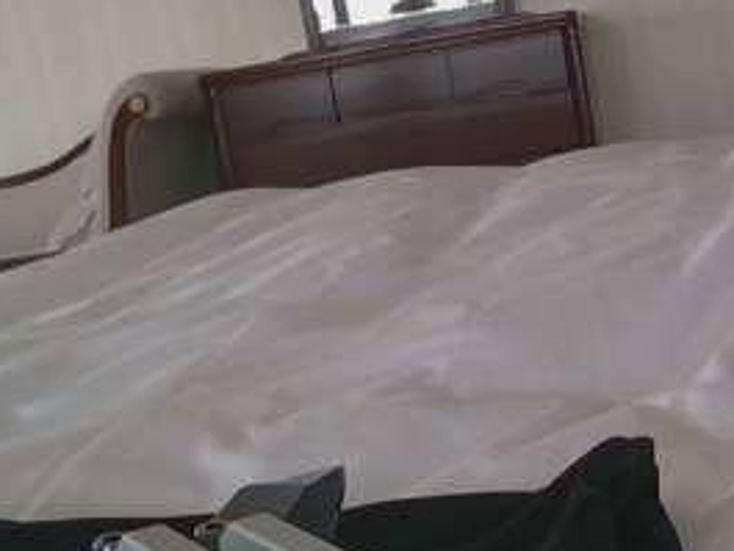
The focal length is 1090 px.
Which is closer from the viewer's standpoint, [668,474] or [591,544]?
[591,544]

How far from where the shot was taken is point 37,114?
13.398 ft

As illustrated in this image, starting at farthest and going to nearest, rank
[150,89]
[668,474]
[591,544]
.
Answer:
[150,89], [668,474], [591,544]

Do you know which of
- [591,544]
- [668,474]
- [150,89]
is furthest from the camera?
[150,89]

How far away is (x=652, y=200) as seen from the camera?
1.04m

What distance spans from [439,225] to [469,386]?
0.52 metres

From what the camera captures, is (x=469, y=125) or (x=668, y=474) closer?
(x=668, y=474)

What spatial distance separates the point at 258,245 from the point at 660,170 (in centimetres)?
47.3

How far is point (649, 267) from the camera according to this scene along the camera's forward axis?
0.77 metres

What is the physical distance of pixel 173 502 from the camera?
20.94 inches

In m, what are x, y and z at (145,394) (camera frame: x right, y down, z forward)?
(-0.137, 0.075, 0.726)

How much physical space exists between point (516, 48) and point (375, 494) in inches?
110.01

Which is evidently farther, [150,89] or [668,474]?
[150,89]

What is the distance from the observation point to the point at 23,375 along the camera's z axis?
833 mm

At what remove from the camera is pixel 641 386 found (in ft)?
1.93

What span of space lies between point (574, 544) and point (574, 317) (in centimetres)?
34.0

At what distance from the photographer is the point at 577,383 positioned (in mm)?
610

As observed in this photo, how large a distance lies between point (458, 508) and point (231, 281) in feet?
2.16

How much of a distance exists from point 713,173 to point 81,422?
0.74 metres

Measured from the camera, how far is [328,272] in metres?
0.99

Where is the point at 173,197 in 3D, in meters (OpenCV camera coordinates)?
(-0.575, -0.240, 3.453)

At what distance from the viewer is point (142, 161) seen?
3.31 meters

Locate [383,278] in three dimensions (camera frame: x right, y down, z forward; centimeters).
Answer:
(1.7, 0.2, 93.1)
